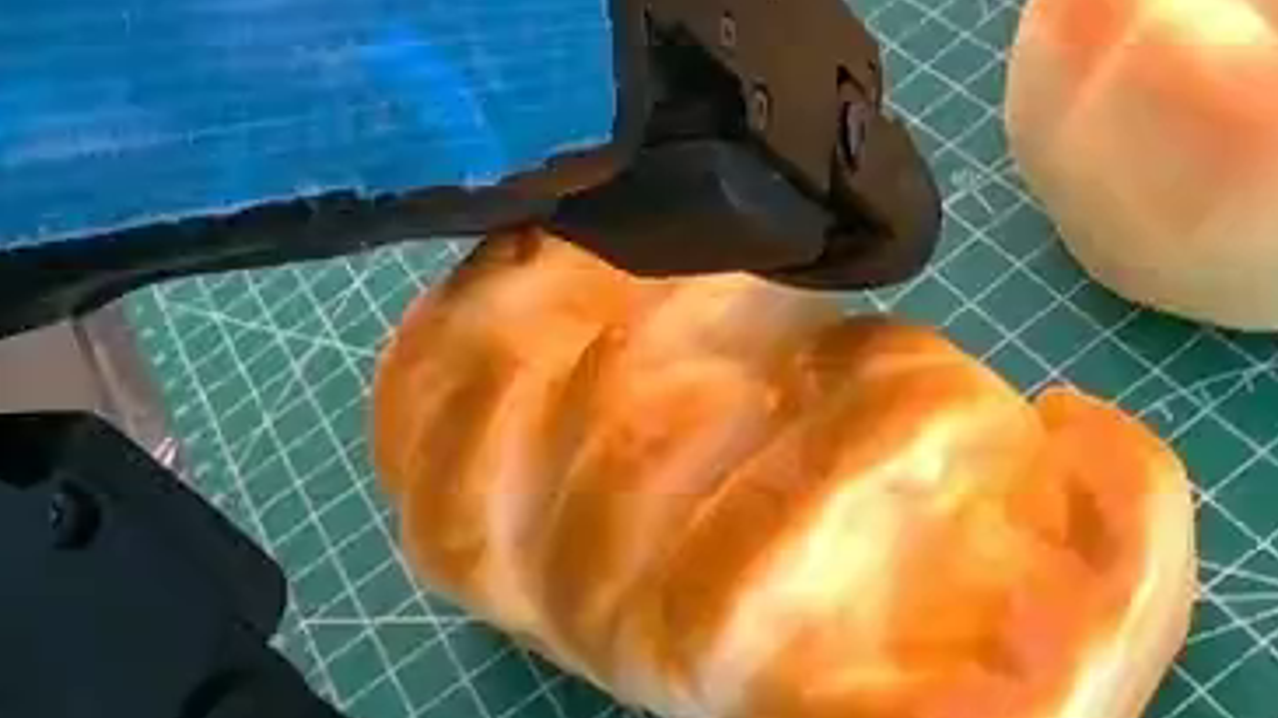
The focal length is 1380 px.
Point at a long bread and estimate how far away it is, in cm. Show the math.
Position in the image: (793, 541)
Endpoints: (657, 715), (884, 321)
Size in the image = √((884 − 657)² + (715 − 321)²) = 455 px
True size ≈ 5.1 cm
Depth = focal length × true size ÷ size in the image = 1380 × 5.1 ÷ 455 = 15.5 cm
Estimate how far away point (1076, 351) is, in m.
0.202
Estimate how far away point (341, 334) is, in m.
0.272
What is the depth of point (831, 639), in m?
0.142
